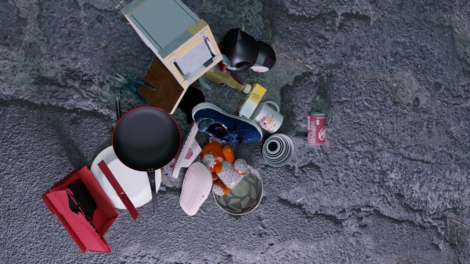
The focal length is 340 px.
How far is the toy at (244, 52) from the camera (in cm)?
108.8
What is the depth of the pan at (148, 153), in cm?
107.6
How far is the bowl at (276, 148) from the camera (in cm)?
120.7
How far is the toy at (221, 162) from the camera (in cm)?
111.7
